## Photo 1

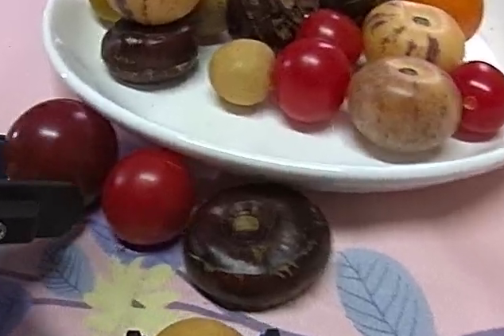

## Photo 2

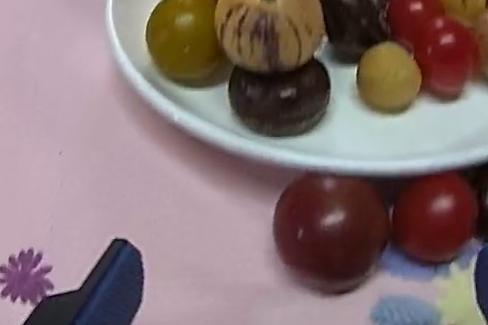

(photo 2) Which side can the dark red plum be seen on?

right

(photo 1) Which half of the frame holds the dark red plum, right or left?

left

